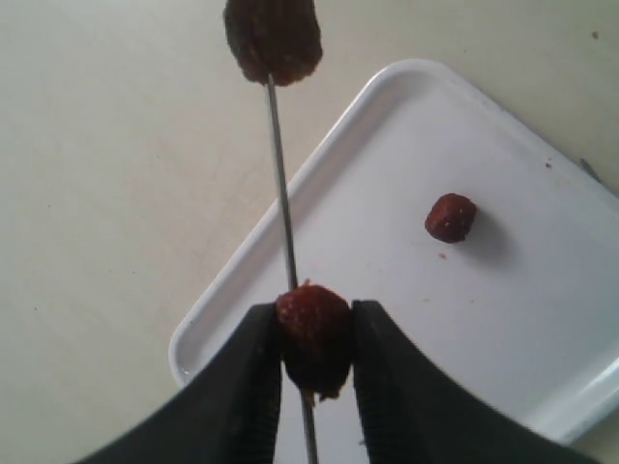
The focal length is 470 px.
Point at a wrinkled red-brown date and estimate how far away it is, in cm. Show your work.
Pixel: (314, 318)
Opposite edges: (310, 283), (325, 397)
Span in the image = sqrt((325 - 310)^2 + (397 - 283)^2) = 115 px
Real span: about 2.6 cm
Distance = focal length * real span / span in the image = 470 * 2.6 / 115 = 10.6 cm
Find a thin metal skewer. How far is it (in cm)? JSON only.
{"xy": [282, 198], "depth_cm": 28.0}
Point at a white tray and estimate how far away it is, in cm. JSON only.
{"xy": [515, 313], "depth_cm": 24.6}
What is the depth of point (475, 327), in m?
0.25
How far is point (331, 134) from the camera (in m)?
0.27
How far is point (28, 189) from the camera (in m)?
0.37
